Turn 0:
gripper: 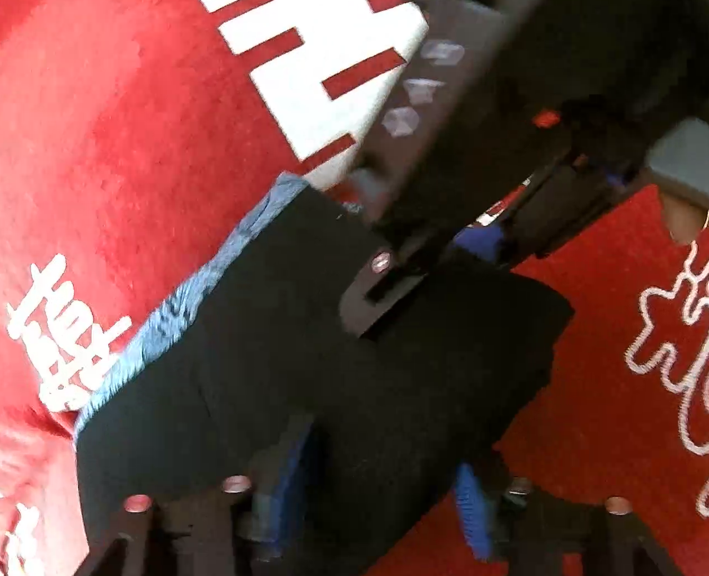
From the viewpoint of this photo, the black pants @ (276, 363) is 134 mm away.
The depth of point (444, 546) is 116 mm.
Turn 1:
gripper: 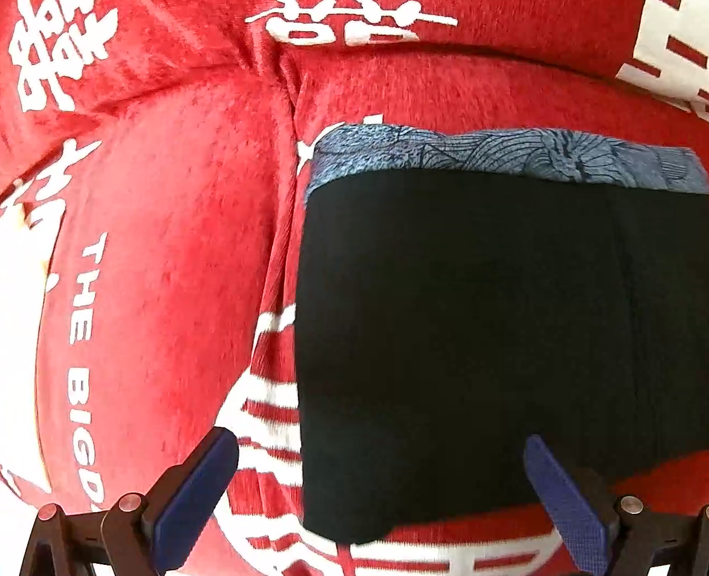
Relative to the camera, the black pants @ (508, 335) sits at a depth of 129 mm.
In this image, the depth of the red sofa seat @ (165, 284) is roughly 247 mm.
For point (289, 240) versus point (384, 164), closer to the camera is point (384, 164).
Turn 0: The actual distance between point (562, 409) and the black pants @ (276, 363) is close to 128 mm.
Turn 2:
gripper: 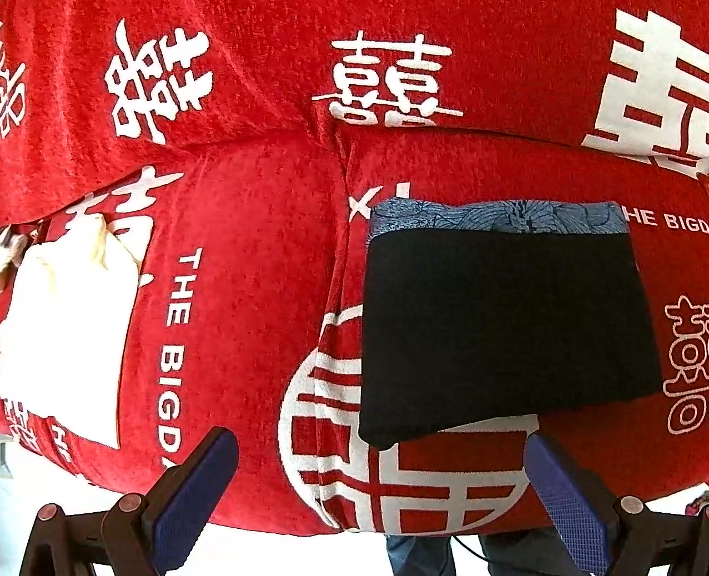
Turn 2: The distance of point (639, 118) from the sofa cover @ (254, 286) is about 566 mm.
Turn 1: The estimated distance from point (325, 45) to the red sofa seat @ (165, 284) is 256 mm.
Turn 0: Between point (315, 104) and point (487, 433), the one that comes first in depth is point (487, 433).
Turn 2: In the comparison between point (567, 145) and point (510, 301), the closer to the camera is point (510, 301).
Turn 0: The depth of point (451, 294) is 115 mm.
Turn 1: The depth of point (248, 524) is 205 mm.
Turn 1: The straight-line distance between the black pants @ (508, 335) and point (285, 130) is 274 mm.
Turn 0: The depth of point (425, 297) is 116 mm.
